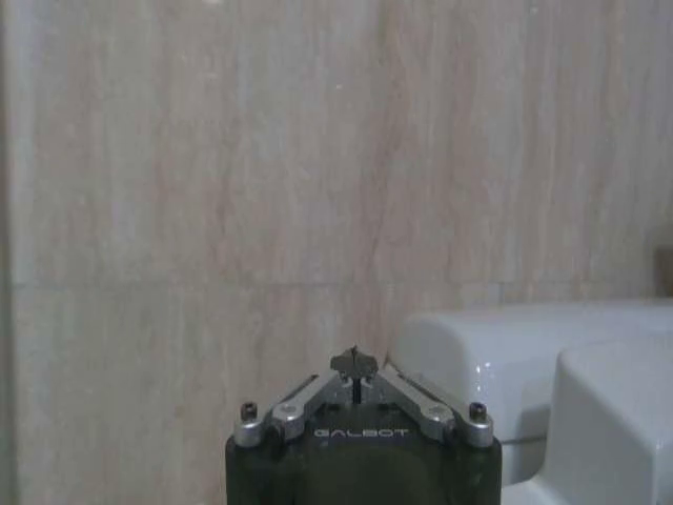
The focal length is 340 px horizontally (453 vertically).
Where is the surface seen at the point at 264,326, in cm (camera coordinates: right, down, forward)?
(-8.5, 5.8, 38.2)

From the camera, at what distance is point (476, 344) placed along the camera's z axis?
0.969 ft

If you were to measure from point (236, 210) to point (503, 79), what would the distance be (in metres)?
0.39

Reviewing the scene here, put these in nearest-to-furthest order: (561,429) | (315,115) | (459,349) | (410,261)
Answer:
(561,429) → (459,349) → (315,115) → (410,261)

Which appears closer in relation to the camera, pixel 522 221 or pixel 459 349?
pixel 459 349

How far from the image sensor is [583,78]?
534 millimetres

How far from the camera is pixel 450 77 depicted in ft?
1.47

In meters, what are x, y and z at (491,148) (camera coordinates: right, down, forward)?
(0.213, -0.115, 0.480)

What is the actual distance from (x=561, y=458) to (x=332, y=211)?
0.900ft

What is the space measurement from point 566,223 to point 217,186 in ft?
1.72

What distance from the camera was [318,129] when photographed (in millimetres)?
390

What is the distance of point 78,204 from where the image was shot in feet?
1.04

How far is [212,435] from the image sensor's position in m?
0.37

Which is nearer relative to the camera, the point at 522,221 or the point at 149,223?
the point at 149,223

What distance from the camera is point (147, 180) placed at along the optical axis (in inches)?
13.18

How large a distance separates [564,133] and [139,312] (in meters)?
0.61

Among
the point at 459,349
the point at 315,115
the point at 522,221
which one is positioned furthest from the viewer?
the point at 522,221

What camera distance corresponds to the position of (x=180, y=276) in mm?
350

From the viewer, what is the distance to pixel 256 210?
372 millimetres

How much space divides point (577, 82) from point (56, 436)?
0.75 meters

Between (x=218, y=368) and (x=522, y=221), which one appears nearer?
(x=218, y=368)

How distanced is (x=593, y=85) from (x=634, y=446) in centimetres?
51.8

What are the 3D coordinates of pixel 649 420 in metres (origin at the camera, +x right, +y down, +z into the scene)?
(0.170, 0.067, 0.187)
